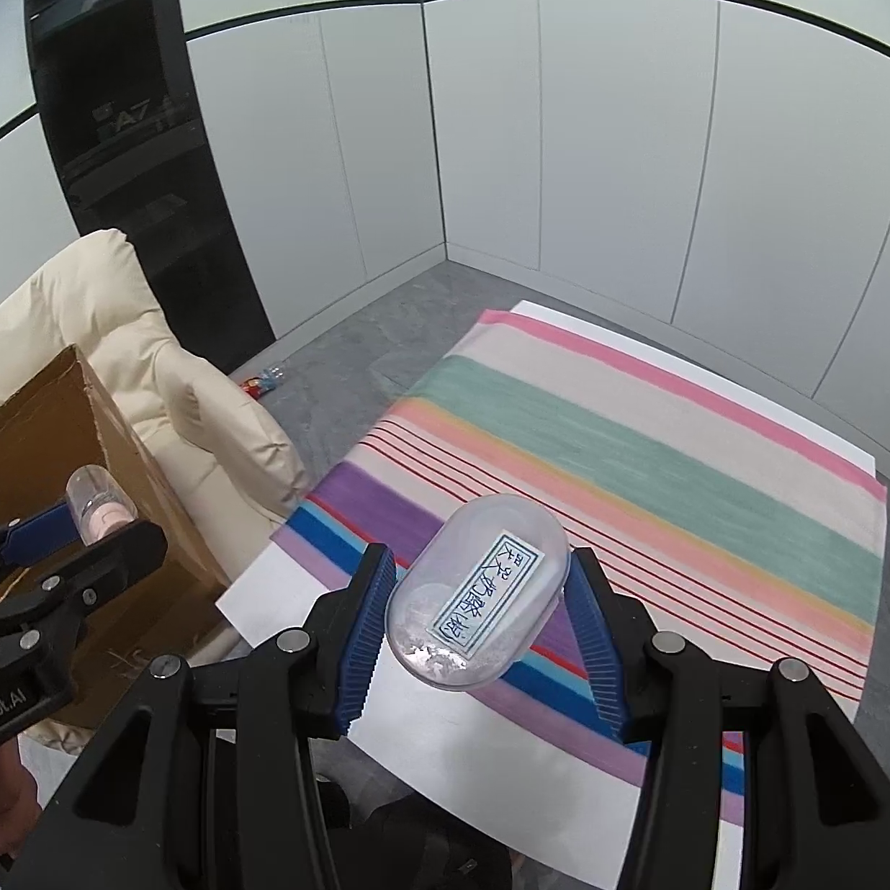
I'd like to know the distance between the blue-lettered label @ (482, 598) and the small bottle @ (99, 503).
14.0cm
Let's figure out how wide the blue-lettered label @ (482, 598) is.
1.3cm
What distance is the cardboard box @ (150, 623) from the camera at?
29.4cm
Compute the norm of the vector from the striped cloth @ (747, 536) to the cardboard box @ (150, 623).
55.4cm
